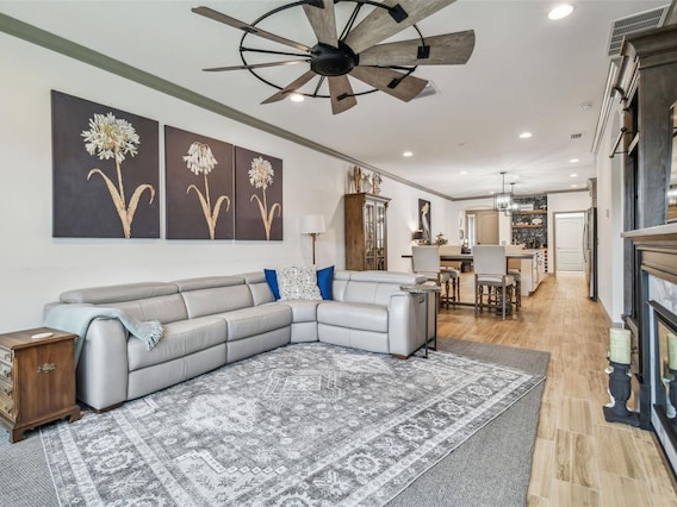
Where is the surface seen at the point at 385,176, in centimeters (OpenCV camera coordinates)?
(104, -168, 778)

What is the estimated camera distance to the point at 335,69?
2226 mm

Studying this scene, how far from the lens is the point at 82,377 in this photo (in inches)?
97.0

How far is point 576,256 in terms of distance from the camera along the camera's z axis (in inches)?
432

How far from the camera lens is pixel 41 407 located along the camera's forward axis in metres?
2.19

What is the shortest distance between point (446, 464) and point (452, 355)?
184 cm

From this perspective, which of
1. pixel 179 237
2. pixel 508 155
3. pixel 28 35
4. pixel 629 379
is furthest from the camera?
pixel 508 155

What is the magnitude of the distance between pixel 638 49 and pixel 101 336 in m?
3.64

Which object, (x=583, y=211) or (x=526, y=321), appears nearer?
(x=526, y=321)

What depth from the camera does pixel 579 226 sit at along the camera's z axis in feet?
35.3

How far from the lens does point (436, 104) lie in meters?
3.97

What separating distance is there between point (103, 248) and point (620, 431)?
4.00 meters

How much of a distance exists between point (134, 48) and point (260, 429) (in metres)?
3.10

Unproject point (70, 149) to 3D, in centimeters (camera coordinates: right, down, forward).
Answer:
(-213, -83, 292)

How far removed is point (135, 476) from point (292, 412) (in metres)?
0.91

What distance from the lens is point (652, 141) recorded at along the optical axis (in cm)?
191

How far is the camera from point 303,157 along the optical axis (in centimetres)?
541

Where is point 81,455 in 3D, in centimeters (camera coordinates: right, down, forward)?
(-135, 106, 192)

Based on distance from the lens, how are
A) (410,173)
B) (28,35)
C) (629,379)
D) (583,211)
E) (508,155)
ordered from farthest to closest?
(583,211), (410,173), (508,155), (28,35), (629,379)

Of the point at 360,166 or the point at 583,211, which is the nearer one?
the point at 360,166

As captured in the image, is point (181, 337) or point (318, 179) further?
point (318, 179)

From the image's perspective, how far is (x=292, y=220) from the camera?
17.1 feet

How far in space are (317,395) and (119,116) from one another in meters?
2.94
